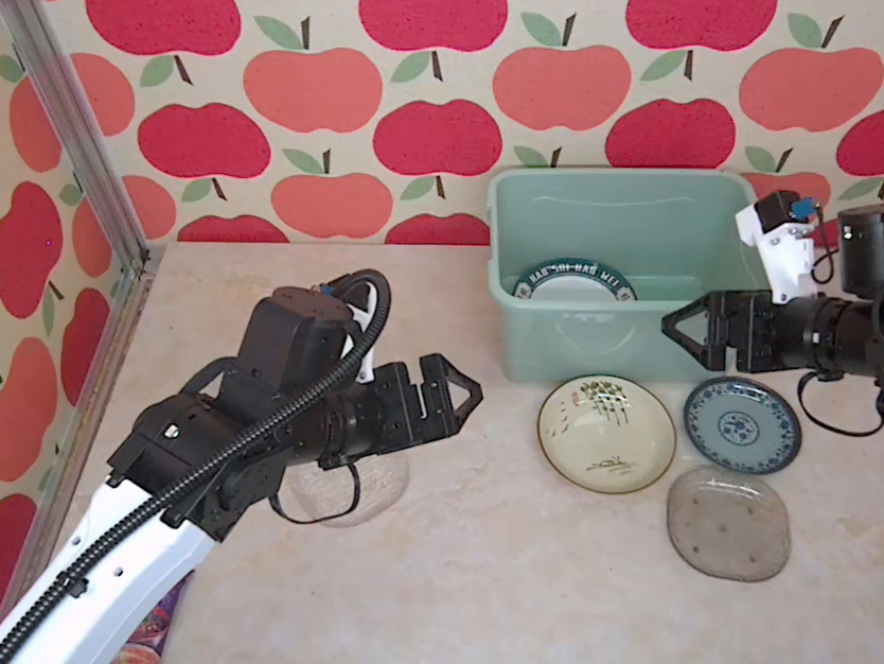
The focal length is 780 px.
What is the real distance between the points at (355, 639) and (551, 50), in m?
0.765
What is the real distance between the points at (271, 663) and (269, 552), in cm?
12.8
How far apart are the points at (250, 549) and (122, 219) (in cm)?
58.3
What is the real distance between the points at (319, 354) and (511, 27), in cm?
64.9
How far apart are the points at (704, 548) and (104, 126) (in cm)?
98.3
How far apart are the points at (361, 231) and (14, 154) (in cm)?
49.6
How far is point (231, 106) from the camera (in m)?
1.081
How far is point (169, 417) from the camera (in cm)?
47.3
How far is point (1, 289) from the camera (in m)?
0.914
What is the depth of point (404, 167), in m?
1.155
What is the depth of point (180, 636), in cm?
86.1
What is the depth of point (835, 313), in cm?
58.4
